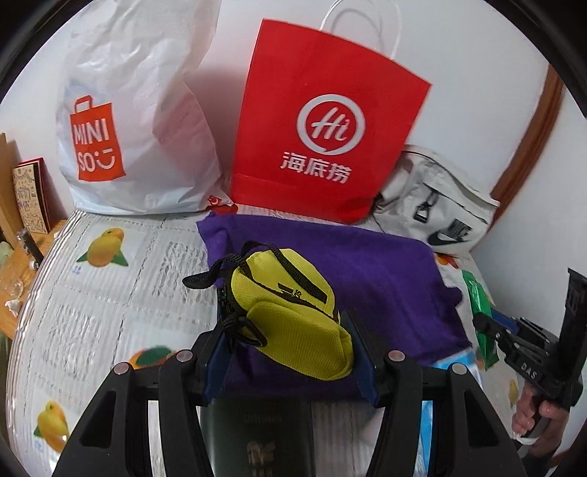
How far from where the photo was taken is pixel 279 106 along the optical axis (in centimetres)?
22.7

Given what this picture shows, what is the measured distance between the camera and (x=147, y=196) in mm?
231

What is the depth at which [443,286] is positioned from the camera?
11.76 inches

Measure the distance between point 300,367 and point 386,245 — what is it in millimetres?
291

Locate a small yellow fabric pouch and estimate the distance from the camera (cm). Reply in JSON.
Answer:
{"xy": [294, 316], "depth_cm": 8.7}

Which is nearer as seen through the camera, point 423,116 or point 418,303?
point 418,303

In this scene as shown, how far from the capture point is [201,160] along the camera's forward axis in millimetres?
256

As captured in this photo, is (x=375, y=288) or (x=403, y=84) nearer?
(x=403, y=84)

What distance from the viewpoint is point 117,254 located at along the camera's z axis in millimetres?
222

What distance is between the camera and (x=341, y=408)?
0.620 feet

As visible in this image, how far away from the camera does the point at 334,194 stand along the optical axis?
328 mm

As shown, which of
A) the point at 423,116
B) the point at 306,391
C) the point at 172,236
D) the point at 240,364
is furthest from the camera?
the point at 423,116

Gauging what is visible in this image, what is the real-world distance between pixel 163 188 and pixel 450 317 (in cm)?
43.6

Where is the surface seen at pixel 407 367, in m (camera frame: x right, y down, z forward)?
(0.041, 0.039, 0.063)

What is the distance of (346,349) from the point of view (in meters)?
0.086

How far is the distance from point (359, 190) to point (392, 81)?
174mm

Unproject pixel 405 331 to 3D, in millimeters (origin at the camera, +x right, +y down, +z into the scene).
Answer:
(153, 102, 258)

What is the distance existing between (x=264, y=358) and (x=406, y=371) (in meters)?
0.163
